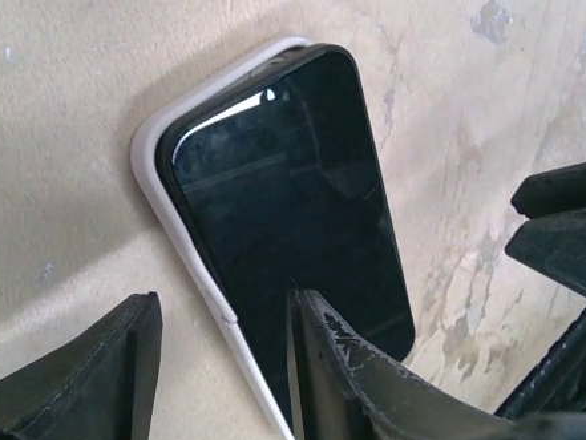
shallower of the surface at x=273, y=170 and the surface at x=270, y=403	The surface at x=273, y=170.
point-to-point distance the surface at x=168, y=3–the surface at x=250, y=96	3.6 cm.
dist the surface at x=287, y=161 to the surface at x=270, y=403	9.1 cm.
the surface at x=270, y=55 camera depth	17.9 cm.
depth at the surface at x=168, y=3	16.1 cm.
